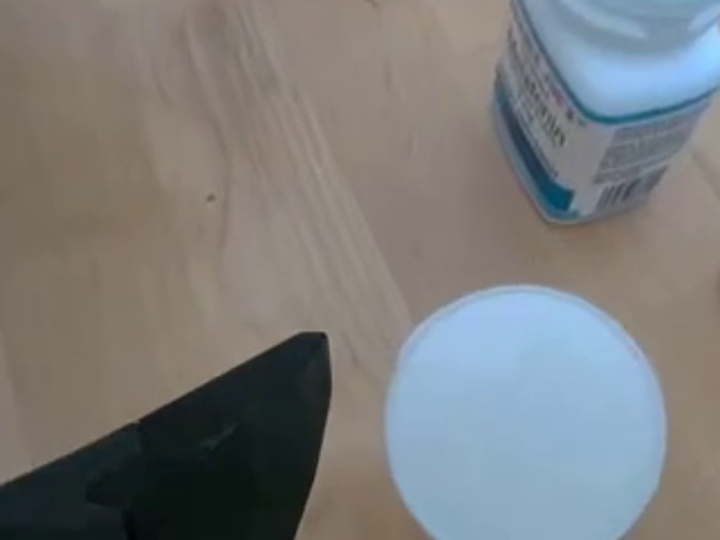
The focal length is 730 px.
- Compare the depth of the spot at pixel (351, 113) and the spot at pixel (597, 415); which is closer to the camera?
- The spot at pixel (597, 415).
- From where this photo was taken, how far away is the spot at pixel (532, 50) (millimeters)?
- 156 millimeters.
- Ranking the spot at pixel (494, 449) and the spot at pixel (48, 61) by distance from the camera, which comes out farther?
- The spot at pixel (48, 61).
